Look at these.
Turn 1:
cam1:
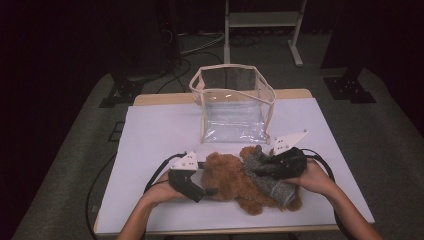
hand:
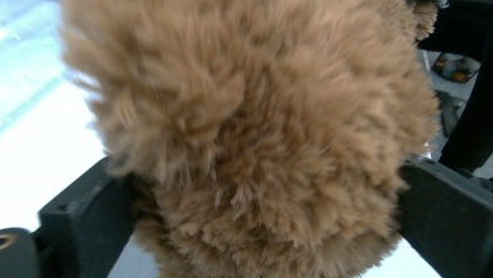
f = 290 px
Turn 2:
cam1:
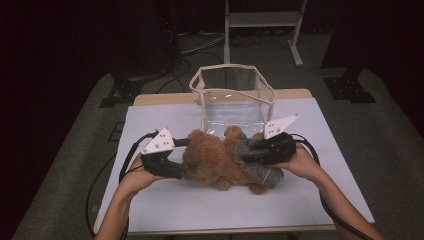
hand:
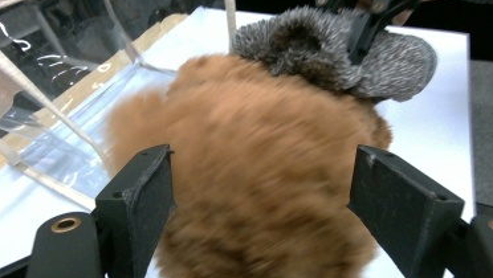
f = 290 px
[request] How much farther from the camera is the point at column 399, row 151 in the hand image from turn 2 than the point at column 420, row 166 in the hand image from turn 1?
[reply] 24 cm.
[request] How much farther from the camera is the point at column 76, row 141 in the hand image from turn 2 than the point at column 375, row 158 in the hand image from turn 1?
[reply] 29 cm.
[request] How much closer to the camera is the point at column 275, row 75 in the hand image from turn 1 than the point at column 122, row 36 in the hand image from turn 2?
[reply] 36 cm.
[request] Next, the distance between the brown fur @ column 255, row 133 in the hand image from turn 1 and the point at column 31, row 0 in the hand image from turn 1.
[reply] 35 cm.
